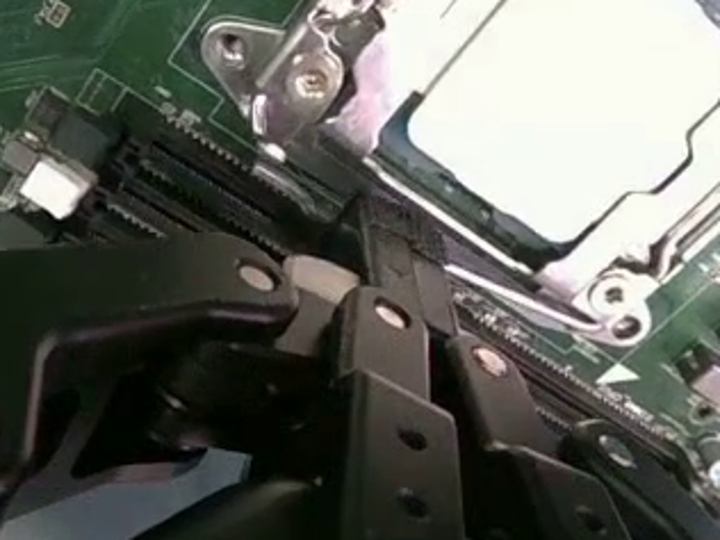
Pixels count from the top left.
Depth ordering question: the surface at 21,35 in front of the surface at 557,272 relative to the camera? True or false?
=> True.
Range to the surface at 427,459?
=> 9.4 centimetres.
Is the surface at 504,215 or is the surface at 224,379 the farther one from the camera?
=> The surface at 504,215.
